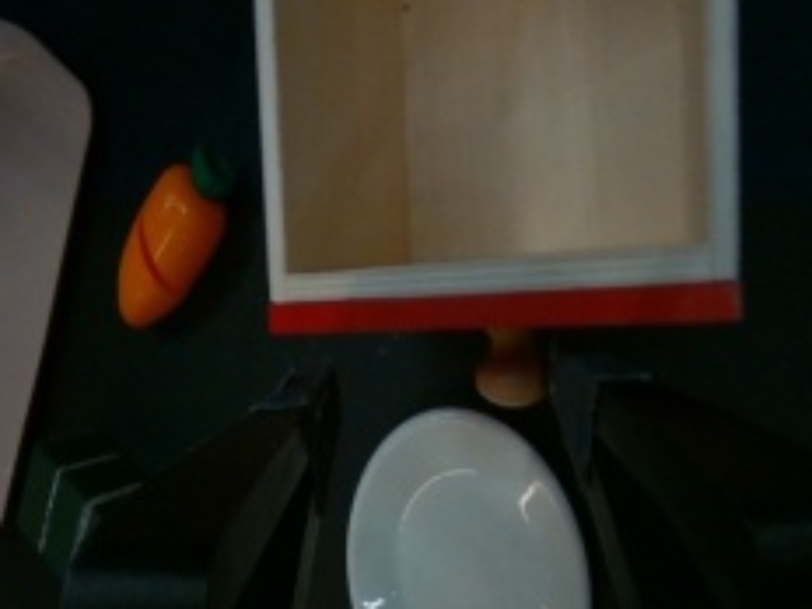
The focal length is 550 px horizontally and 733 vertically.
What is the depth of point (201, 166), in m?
0.232
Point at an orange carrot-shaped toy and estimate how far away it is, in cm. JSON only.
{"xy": [176, 239], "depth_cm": 23.5}
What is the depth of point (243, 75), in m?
0.250
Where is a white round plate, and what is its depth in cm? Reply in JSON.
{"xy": [477, 568], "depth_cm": 20.0}
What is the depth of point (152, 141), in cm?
27.3
